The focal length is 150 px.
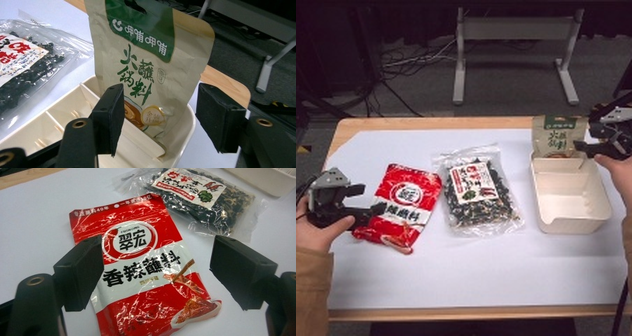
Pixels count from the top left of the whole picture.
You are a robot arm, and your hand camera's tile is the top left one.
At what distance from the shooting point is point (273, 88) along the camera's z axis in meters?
1.272

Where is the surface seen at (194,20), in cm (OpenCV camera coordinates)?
(2.5, -3.5, 8.2)

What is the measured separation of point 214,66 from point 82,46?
4.161 feet

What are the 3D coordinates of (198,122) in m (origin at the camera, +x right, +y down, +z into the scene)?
(0.085, 0.064, 0.255)

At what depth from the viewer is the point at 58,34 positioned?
0.982ft

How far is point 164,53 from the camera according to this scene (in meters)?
0.120

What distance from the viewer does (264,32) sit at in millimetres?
1323

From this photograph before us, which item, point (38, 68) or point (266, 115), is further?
point (266, 115)

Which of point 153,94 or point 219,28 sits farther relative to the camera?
point 219,28

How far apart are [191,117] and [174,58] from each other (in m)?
0.066

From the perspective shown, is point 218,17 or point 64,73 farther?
point 218,17

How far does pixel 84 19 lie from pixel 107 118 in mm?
357

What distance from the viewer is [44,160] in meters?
0.060

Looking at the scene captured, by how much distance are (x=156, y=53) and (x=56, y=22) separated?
0.322m

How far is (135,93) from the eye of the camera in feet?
0.549

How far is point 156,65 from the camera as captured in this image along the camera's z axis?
135mm

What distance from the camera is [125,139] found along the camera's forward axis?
0.668ft
